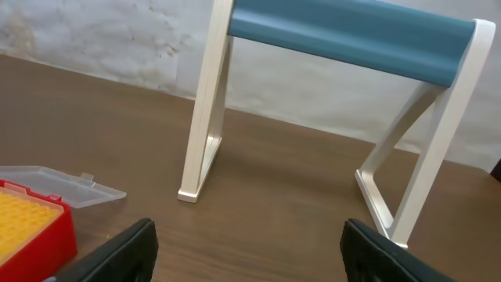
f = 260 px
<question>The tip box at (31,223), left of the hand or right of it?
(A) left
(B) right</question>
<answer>(A)</answer>
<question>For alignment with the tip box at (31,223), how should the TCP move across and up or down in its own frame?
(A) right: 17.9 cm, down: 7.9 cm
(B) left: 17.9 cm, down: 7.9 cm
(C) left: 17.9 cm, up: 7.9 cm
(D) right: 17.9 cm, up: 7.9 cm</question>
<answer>(B)</answer>
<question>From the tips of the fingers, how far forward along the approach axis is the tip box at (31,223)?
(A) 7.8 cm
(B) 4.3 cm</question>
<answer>(A)</answer>
